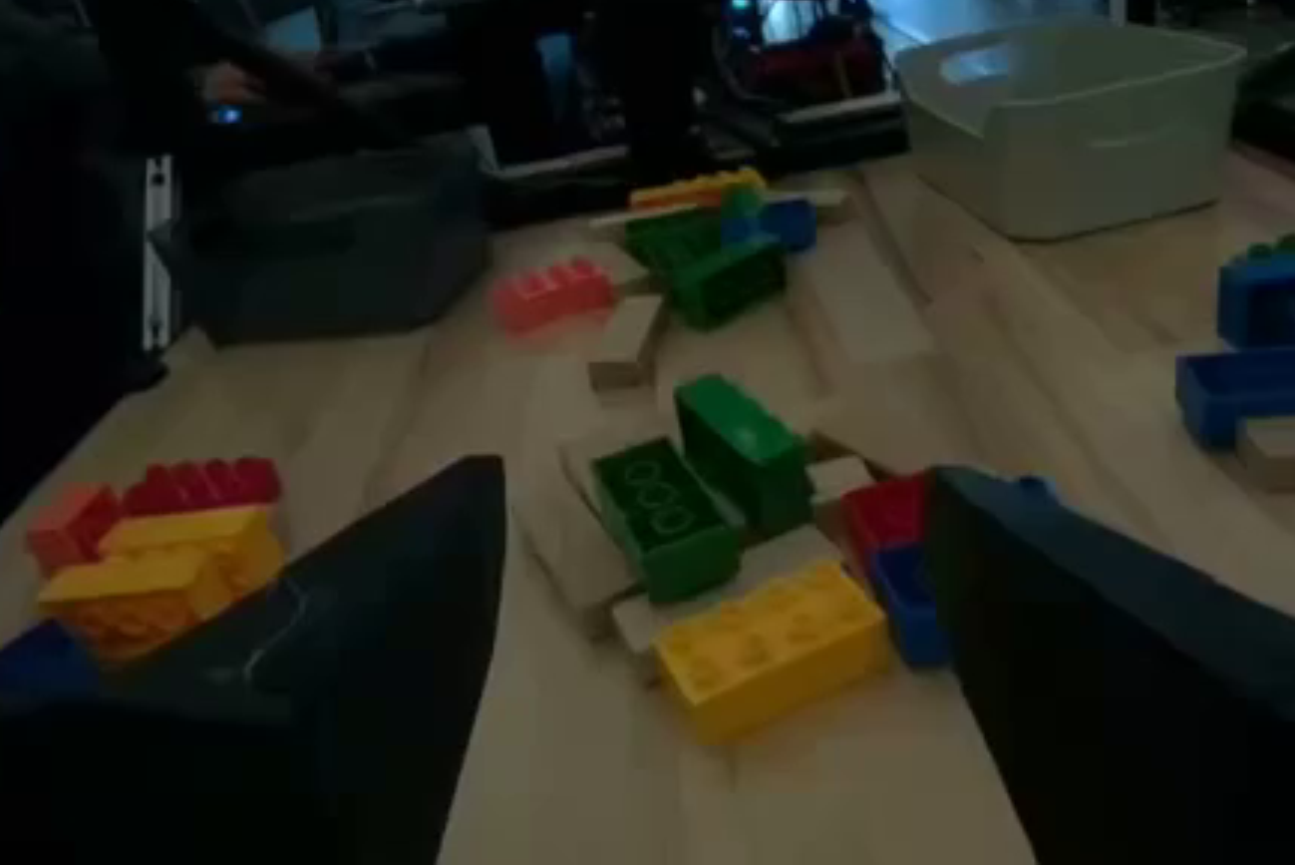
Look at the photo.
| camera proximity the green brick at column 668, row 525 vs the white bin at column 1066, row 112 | the green brick |
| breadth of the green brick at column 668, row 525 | 0.03 meters |
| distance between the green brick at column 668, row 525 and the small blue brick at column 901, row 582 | 0.07 meters |
